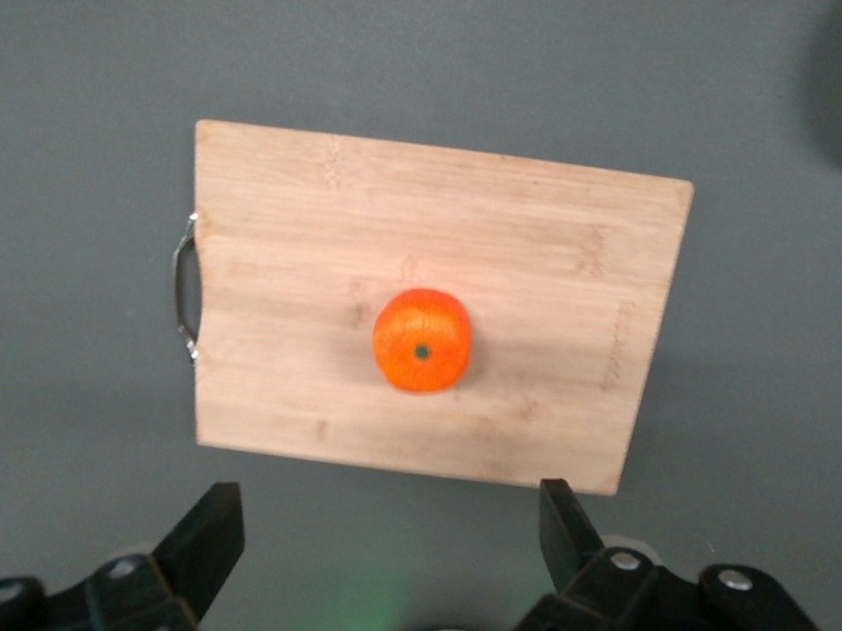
(1) Would you mind estimating how wide the orange is?
A. 0.061 meters B. 0.030 meters
Solution: A. 0.061 meters
(2) Give me the width of the board, please.
A. 0.618 meters B. 0.327 meters C. 0.091 meters D. 0.173 meters
Solution: B. 0.327 meters
